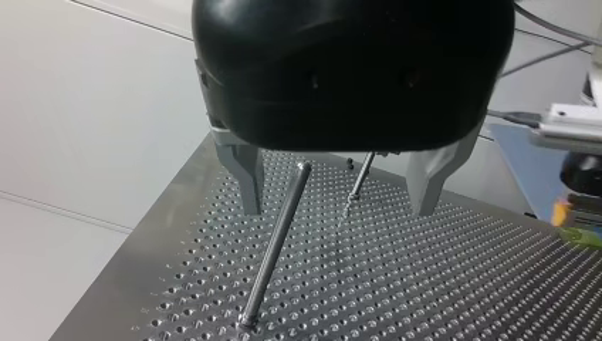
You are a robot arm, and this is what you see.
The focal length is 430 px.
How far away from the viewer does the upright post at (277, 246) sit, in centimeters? 34.0 centimeters
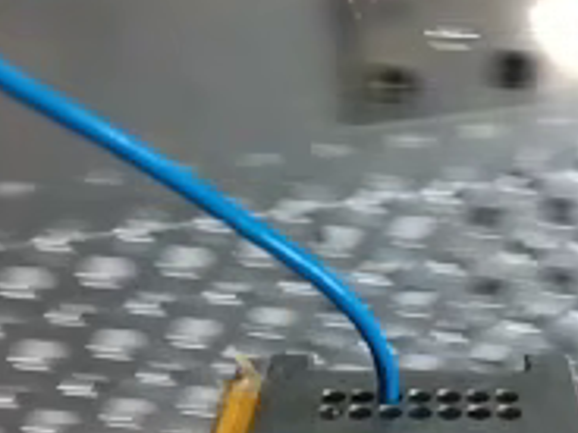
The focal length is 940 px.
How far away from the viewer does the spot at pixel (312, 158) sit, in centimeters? 24.7 centimeters
